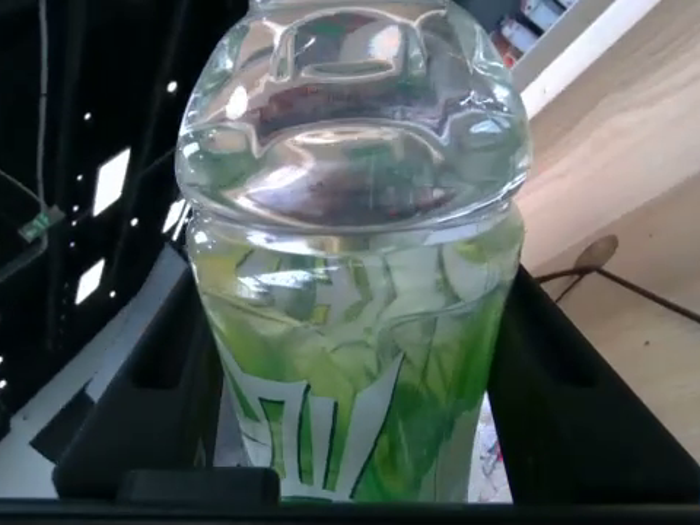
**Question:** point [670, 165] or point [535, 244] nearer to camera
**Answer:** point [670, 165]

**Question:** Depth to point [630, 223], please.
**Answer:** 18 inches

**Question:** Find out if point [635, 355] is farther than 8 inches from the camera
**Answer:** yes

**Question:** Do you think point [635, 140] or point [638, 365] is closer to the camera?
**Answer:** point [638, 365]

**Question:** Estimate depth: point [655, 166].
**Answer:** 17 inches

